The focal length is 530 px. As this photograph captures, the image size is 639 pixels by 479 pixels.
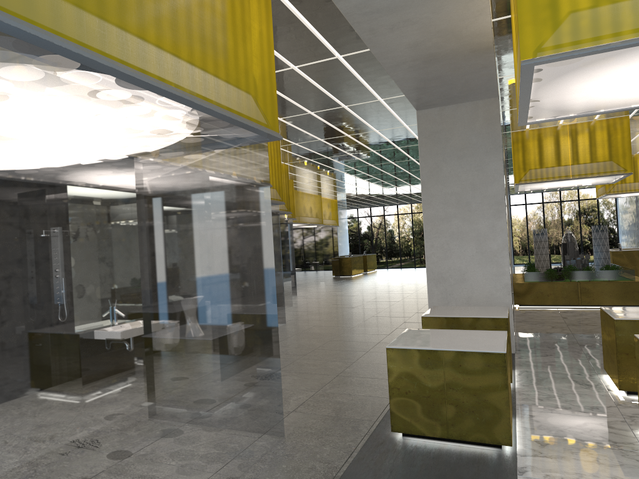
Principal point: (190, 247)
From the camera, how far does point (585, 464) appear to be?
220 inches

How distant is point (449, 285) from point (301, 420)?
611 centimetres

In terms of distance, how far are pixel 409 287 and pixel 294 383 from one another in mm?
20907

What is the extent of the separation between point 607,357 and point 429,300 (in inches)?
142

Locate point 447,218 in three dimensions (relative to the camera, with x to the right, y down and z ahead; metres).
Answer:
(5.64, -0.64, 11.69)

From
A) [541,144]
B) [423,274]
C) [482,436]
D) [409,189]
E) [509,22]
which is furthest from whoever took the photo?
[423,274]

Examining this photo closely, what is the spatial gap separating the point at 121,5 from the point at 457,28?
5.45 m

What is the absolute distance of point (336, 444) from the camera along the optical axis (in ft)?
21.4

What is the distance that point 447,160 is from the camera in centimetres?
1166

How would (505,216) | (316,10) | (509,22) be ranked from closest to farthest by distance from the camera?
1. (316,10)
2. (509,22)
3. (505,216)

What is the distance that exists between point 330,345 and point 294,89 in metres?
6.11

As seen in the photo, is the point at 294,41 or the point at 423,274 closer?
the point at 294,41

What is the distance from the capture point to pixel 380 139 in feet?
58.3

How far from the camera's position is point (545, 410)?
736 cm

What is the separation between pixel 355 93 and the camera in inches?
480

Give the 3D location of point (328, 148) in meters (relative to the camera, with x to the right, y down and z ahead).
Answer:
(4.91, -3.52, 18.85)

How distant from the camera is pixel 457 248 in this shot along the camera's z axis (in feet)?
38.0

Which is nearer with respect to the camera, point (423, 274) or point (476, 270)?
point (476, 270)

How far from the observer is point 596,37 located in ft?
16.3

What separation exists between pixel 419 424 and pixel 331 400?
209 cm

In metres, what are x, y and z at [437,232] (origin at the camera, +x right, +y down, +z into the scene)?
(5.47, -0.34, 11.80)

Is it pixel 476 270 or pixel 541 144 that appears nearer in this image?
pixel 476 270

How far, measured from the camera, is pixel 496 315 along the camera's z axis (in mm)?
8671
